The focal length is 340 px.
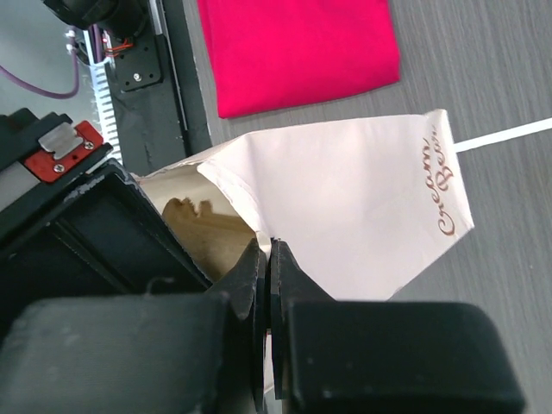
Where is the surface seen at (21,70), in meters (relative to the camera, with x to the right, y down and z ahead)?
(-0.416, -0.222, 0.545)

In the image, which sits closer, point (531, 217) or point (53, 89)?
point (531, 217)

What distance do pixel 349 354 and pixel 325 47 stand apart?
445mm

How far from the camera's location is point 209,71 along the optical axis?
48.4 cm

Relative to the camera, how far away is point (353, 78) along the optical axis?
42.2cm

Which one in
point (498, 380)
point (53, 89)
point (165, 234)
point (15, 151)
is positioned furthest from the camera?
point (53, 89)

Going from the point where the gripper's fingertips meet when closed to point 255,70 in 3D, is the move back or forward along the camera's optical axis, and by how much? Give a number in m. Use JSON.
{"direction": "forward", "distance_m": 0.289}

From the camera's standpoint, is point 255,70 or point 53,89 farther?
point 53,89

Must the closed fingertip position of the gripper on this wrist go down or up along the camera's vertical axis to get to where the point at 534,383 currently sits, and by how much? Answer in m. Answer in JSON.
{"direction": "down", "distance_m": 0.201}

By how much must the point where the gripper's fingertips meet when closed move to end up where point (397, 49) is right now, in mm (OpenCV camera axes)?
(147, -207, 253)

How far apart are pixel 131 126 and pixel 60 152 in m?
0.460

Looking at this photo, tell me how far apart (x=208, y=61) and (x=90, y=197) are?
431 millimetres

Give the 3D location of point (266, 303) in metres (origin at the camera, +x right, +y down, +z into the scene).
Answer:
(-0.003, 0.026, 0.089)

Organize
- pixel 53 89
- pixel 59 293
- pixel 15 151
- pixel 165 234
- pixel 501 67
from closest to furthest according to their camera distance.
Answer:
pixel 15 151 < pixel 59 293 < pixel 165 234 < pixel 501 67 < pixel 53 89

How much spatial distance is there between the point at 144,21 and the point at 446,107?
436 mm

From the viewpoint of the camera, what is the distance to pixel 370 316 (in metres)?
0.034

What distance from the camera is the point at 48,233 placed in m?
0.097

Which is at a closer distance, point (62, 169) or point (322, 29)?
point (62, 169)

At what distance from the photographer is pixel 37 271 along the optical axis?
3.81 inches

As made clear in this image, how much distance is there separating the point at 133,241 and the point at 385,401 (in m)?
0.113

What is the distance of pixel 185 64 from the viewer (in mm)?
496

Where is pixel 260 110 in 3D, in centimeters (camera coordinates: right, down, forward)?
(-2.4, -13.0, 45.9)

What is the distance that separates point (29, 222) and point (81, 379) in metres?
0.076

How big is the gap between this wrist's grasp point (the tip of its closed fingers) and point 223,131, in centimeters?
36.3

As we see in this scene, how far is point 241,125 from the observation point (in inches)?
18.75

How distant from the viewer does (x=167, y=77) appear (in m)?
0.492

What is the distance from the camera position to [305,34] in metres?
0.422
